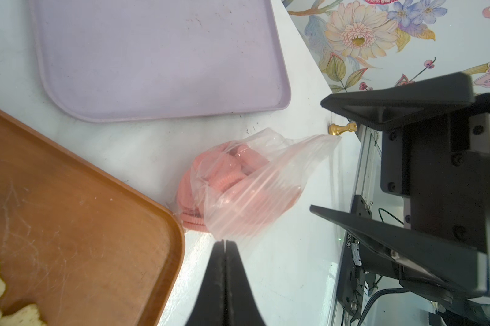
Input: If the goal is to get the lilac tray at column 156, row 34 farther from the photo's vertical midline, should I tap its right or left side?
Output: right
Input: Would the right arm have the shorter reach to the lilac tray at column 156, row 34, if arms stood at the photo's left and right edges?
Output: no
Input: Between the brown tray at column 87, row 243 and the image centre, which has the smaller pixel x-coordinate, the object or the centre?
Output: the object
